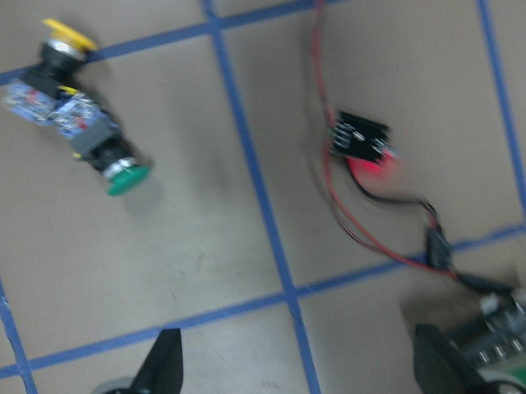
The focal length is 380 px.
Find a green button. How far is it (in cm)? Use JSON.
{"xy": [132, 176], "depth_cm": 30.0}
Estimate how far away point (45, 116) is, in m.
0.295
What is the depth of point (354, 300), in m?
0.356
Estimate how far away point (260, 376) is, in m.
0.353
